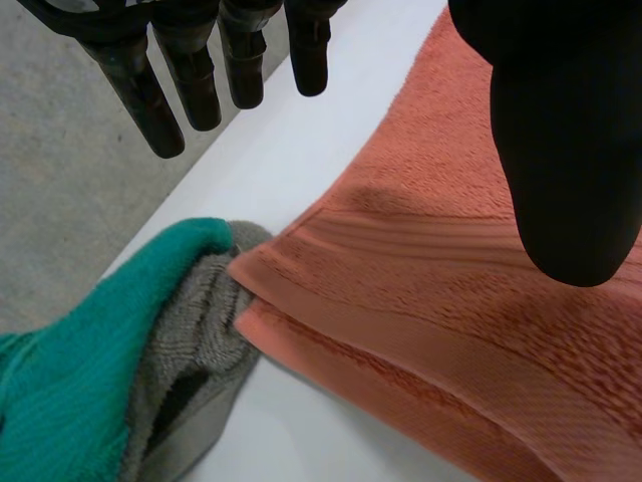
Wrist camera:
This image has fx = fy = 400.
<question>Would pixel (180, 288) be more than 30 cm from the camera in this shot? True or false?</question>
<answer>False.</answer>
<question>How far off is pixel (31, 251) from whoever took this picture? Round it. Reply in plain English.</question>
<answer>52 cm.</answer>
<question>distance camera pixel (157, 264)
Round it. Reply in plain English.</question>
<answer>It's 20 cm away.</answer>
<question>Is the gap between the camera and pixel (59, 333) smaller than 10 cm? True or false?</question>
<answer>False.</answer>
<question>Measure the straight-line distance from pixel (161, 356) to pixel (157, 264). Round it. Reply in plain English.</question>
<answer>Just about 5 cm.</answer>
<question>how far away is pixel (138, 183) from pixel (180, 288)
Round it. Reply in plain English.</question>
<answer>I'd say 43 cm.</answer>
